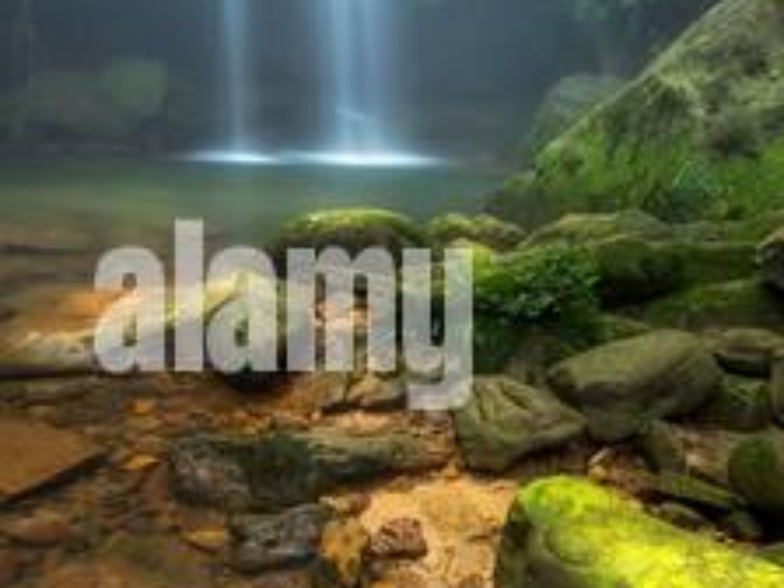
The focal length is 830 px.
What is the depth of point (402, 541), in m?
3.499
